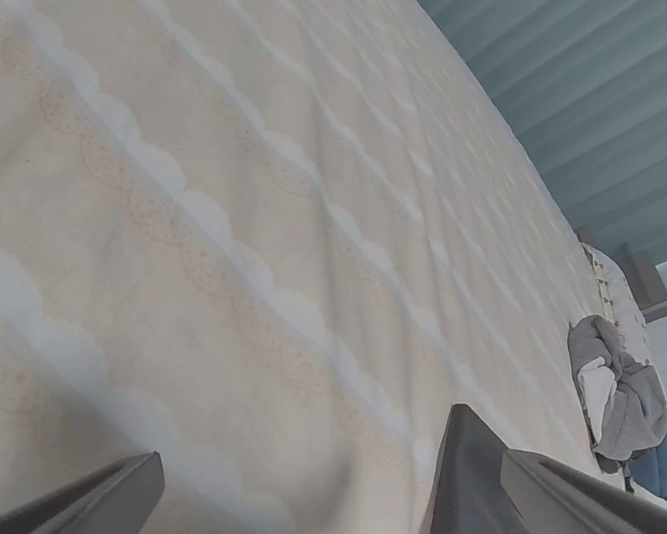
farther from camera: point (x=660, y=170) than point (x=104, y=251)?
yes

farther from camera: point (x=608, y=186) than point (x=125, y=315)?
yes

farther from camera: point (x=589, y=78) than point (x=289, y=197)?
yes

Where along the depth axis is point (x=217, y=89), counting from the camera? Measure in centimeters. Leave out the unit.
18.7

